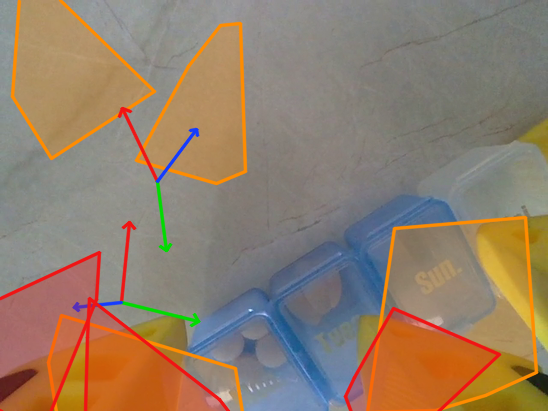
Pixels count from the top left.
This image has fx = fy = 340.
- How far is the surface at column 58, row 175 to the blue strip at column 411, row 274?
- 108 millimetres
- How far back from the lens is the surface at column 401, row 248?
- 93 millimetres
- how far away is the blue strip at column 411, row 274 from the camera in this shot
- 93 millimetres
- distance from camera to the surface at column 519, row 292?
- 78 millimetres
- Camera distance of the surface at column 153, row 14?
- 99 millimetres
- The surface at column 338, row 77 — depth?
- 106 millimetres
